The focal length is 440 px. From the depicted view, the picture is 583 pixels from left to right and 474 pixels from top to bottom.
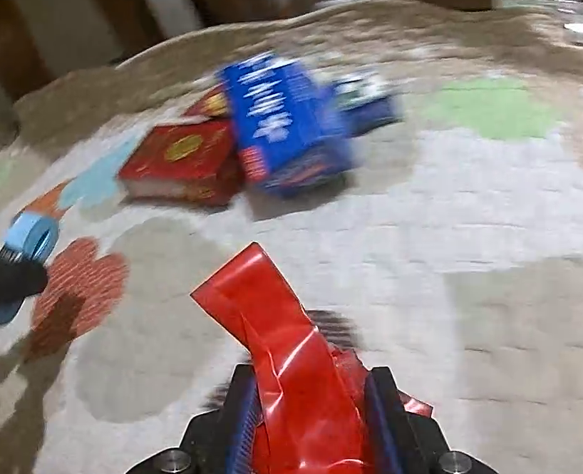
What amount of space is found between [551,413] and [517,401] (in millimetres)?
15

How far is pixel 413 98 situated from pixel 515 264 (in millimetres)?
153

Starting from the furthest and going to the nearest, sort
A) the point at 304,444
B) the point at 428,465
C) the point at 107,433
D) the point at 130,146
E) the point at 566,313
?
the point at 130,146
the point at 107,433
the point at 566,313
the point at 304,444
the point at 428,465

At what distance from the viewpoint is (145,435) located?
17.9 centimetres

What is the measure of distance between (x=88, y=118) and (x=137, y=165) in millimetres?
216

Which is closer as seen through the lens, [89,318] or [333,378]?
[333,378]

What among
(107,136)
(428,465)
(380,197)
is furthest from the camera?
(107,136)

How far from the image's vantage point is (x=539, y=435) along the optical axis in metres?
0.128

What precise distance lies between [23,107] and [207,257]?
0.399 metres

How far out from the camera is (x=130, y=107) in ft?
1.349

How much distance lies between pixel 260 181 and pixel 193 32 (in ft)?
0.684

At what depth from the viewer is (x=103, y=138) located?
1.362 feet

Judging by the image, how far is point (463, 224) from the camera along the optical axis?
0.666ft

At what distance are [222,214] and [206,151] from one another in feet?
0.134

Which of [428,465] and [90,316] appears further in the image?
[90,316]

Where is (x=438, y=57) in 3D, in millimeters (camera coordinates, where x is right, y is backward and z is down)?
(114, -313, -144)

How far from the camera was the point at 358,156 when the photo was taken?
0.851 ft

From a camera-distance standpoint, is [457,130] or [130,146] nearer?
[457,130]

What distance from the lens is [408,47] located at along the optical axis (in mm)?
321

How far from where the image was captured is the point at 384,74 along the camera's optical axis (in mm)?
321

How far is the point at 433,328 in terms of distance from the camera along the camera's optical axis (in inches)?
6.82

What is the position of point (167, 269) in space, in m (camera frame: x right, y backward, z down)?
(-0.072, -0.246, 0.018)

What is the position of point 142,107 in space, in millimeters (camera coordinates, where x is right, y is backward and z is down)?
(-149, -407, -130)
